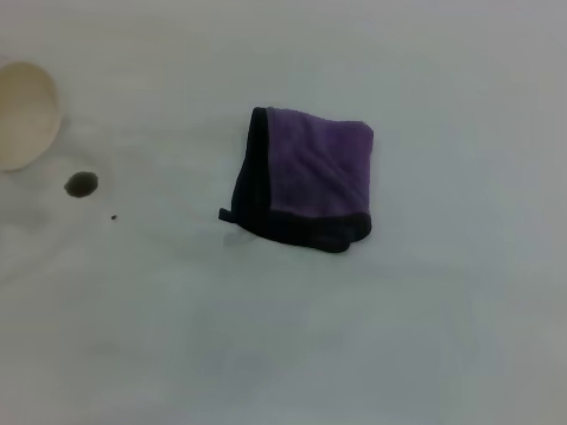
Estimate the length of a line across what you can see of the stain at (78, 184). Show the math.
Physical span ≈ 2.6 cm
Endpoints: (65, 184), (97, 184)
Apparent span = 97 - 65 = 32 px
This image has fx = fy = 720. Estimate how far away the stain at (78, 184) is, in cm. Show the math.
Distance from the camera = focal length · physical span / apparent span = 720 · 2.6 / 32 = 58.5 cm
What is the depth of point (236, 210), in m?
0.571
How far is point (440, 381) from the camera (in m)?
0.508
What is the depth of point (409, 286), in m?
0.548
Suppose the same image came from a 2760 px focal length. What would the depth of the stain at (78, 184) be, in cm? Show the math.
Distance from the camera = focal length · physical span / apparent span = 2760 · 2.6 / 32 = 224.2 cm
